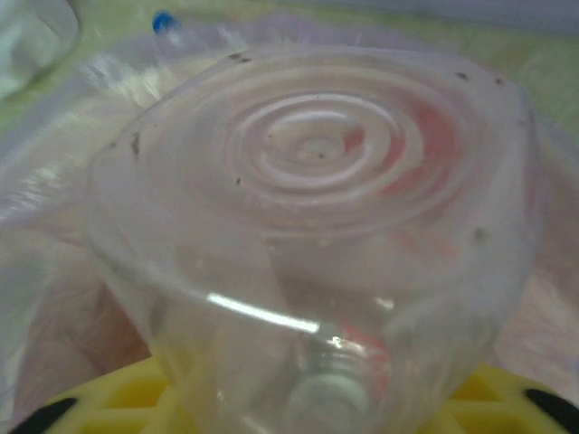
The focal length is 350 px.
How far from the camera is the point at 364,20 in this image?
17.74 inches

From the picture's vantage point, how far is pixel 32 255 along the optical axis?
0.493ft

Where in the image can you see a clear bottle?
(317, 208)

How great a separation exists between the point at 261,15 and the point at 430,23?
0.217m

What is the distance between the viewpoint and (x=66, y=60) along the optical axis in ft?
1.550

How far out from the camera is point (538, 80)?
16.51 inches

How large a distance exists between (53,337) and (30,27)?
1.389 ft

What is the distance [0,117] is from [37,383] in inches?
18.21

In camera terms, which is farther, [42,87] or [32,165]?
[42,87]

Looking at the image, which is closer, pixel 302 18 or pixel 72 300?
pixel 72 300

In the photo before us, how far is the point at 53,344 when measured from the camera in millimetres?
168

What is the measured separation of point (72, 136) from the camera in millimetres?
126

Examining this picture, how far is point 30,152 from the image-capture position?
0.404 feet

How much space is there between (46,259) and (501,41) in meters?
0.518

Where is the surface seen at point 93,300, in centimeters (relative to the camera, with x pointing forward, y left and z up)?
(18.9, 10.7, -4.5)

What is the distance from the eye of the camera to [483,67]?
1.396 feet

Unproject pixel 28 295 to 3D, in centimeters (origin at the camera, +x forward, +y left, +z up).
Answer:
(15.6, 11.8, -3.5)

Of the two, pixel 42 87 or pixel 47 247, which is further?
pixel 42 87
